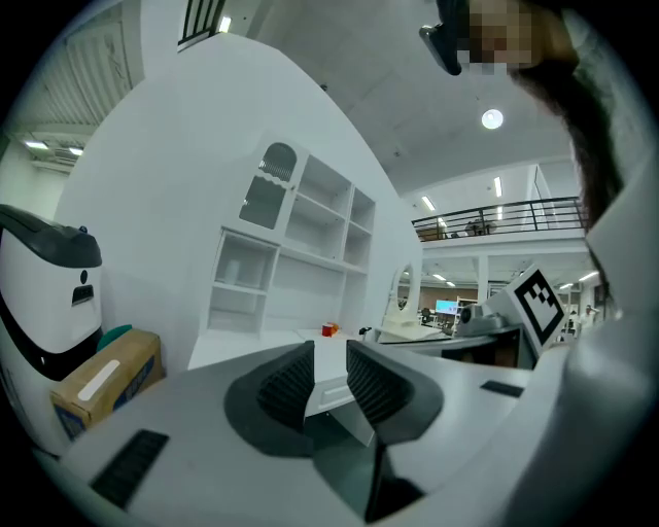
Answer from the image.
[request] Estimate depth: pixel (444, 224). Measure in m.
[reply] 4.088 metres
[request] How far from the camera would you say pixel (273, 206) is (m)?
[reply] 0.734 metres
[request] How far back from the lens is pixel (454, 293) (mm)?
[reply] 6046 millimetres
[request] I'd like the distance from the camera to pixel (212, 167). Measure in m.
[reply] 0.721 metres
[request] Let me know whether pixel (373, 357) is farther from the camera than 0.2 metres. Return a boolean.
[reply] false
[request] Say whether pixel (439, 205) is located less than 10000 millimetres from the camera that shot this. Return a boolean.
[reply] true
